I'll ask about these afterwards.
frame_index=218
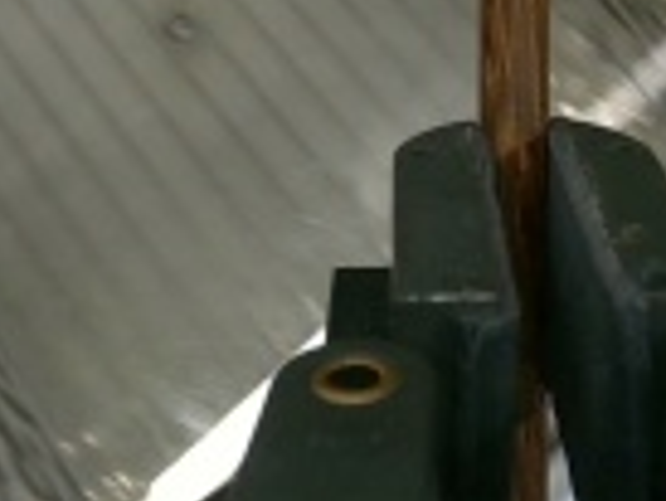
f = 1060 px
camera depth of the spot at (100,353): 9.2 in
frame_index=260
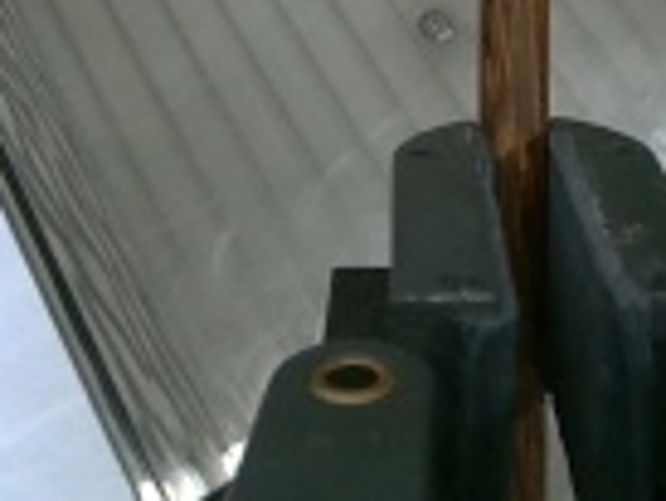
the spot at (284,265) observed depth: 7.9 in
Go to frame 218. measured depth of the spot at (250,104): 9.7 in
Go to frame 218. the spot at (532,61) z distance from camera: 3.6 in
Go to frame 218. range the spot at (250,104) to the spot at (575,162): 6.5 in
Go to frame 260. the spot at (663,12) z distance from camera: 8.2 in
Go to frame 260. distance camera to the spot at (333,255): 7.9 in
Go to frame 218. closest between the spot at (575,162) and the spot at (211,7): The spot at (575,162)
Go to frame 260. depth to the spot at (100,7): 8.7 in
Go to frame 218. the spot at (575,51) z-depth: 9.5 in
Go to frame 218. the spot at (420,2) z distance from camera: 9.8 in
